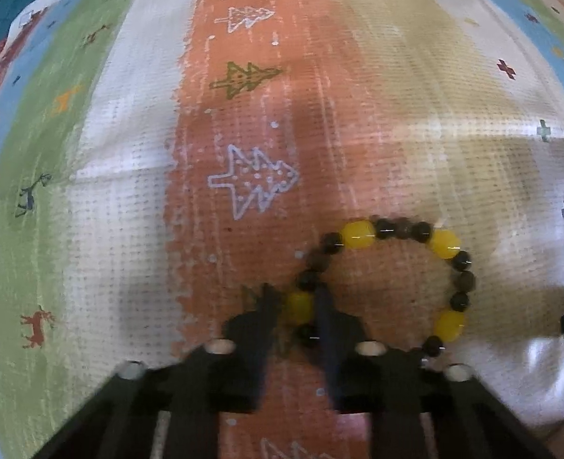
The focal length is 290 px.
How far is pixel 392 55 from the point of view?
151 millimetres

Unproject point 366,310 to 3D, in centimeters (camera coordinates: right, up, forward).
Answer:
(3.5, -3.4, 11.4)

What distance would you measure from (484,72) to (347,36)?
10.0 cm

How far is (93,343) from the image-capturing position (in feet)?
0.36

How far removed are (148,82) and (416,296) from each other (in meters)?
0.19

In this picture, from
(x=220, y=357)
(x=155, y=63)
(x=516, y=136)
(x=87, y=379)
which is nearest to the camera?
(x=220, y=357)

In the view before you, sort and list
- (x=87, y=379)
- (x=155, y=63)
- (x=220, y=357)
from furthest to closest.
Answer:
1. (x=155, y=63)
2. (x=87, y=379)
3. (x=220, y=357)

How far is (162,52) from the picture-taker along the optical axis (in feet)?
0.53

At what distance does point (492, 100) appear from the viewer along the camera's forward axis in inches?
5.35

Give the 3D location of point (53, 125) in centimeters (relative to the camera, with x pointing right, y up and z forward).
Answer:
(-16.5, 7.3, 15.0)

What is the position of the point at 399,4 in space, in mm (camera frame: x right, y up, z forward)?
(93, 182, 169)

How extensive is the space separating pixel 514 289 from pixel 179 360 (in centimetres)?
16.2

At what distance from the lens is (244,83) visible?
0.487ft

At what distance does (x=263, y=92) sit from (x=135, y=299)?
0.12m

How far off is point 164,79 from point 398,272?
17.0 cm

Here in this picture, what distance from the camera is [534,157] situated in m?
0.12

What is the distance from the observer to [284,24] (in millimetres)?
163

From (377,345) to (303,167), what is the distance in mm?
86

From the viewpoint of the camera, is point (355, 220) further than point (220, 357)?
Yes

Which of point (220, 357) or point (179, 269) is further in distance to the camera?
point (179, 269)

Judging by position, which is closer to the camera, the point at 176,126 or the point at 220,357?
the point at 220,357

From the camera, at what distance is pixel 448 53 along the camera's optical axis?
0.490ft

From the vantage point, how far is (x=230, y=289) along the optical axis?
0.12 metres
